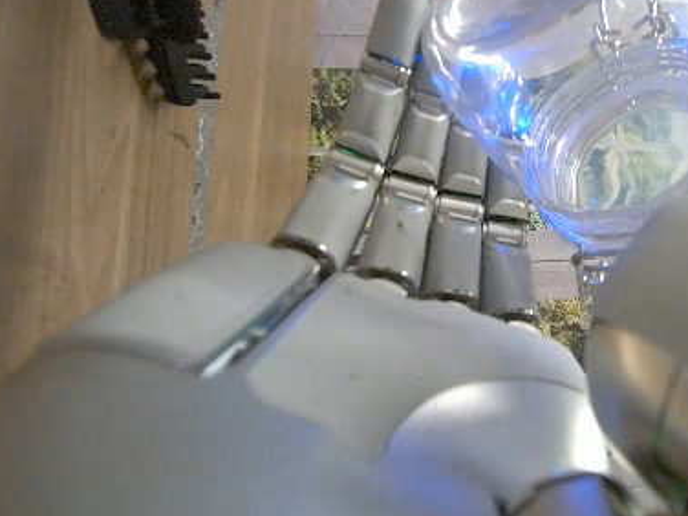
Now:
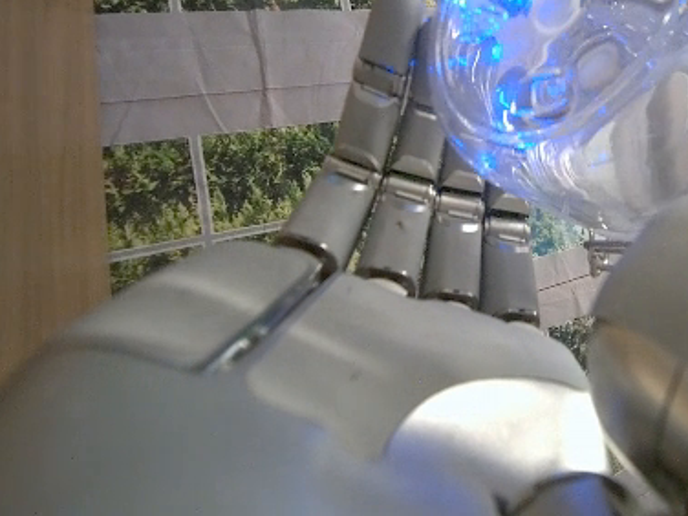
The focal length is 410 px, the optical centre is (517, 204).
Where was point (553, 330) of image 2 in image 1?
hidden
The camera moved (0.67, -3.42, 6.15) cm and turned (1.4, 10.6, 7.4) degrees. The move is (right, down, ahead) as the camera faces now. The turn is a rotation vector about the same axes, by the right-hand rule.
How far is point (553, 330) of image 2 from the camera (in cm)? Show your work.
In image 1: hidden, so can't triangulate
Depth by eye ≈ 61.2 cm
